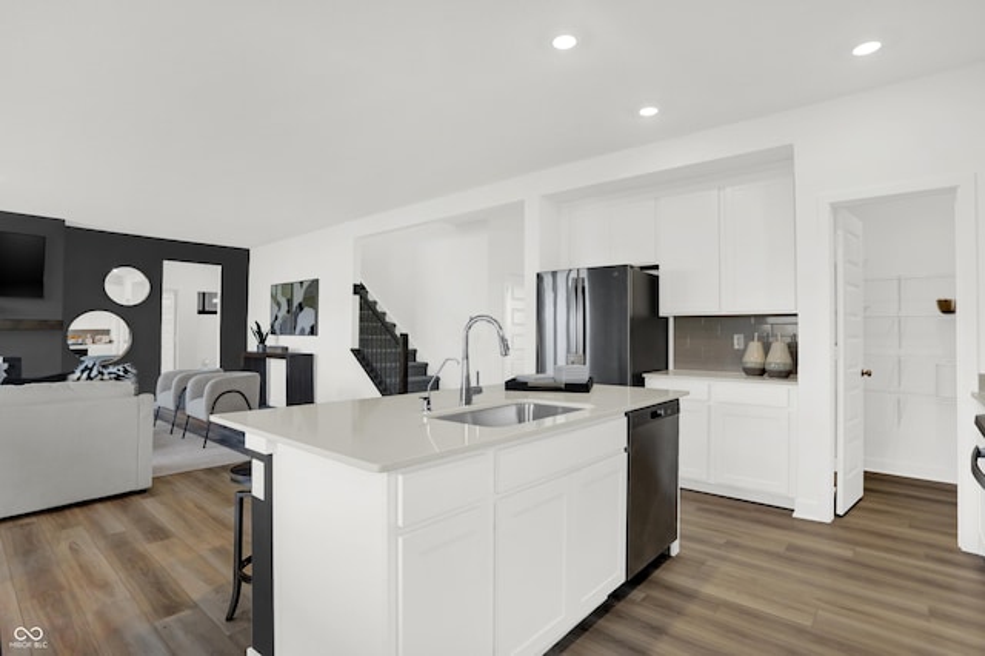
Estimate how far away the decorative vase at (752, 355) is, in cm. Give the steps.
Edges: (756, 333), (752, 376)
Actual size ≈ 32.5 cm
Apparent size = √((756 - 752)² + (376 - 333)²) = 43 px
Focal length ≈ 530 px
Distance from the camera = focal length · actual size / apparent size = 530 · 32.5 / 43 = 400.6 cm
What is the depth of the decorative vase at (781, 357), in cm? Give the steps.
Edges: (779, 336), (779, 378)
Actual size ≈ 30.6 cm
Apparent size = 378 - 336 = 42 px
Distance from the camera = focal length · actual size / apparent size = 530 · 30.6 / 42 = 386.1 cm
